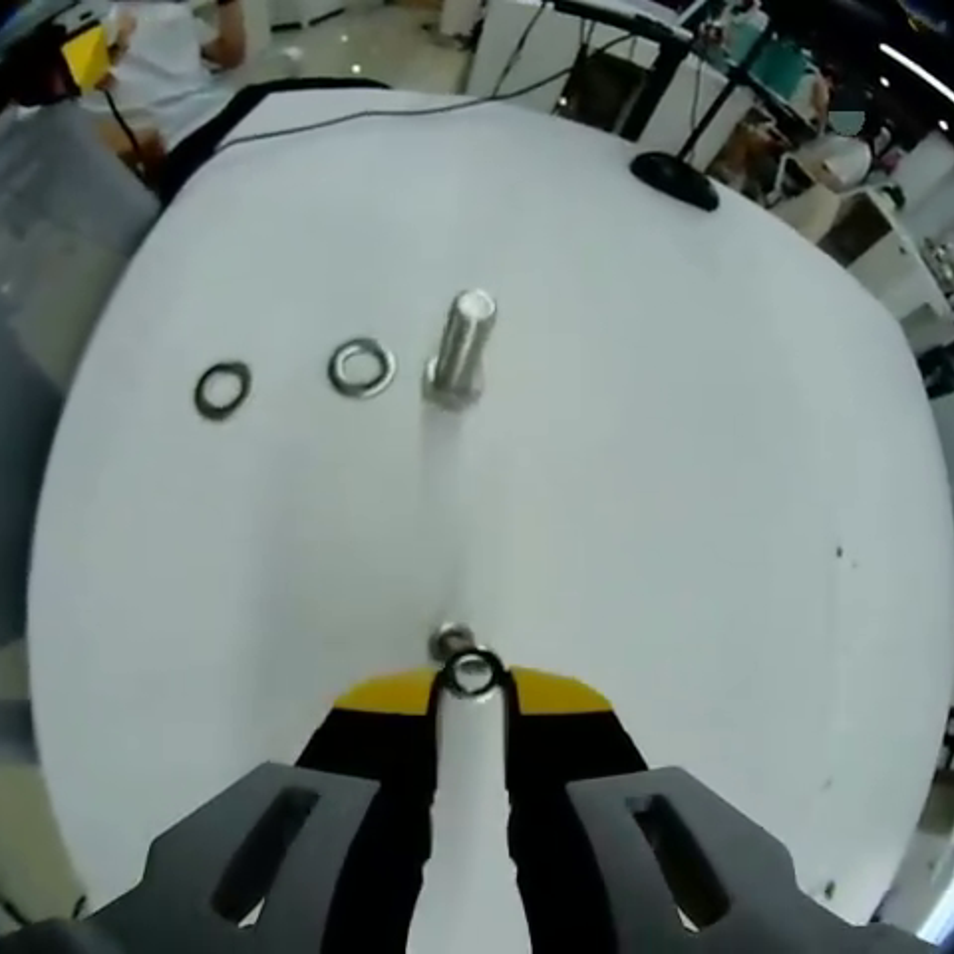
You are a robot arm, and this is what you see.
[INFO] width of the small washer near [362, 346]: 0.035 meters
